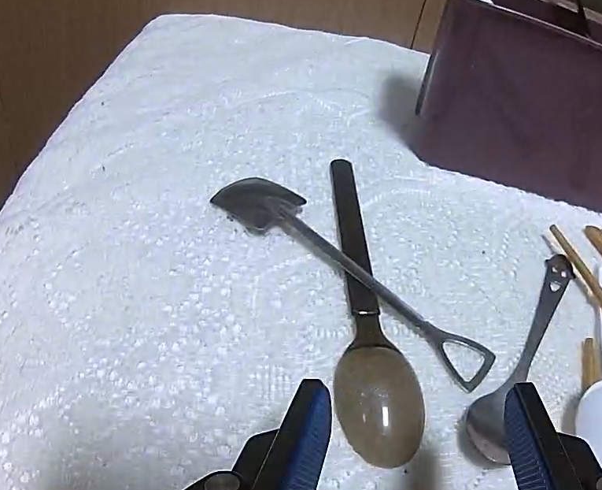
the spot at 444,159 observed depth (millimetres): 272
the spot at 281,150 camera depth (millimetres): 268
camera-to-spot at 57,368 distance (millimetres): 162
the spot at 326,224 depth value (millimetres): 230
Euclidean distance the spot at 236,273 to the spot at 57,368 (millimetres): 84
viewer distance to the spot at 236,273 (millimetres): 203
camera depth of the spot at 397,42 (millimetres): 412
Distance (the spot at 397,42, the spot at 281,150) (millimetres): 218
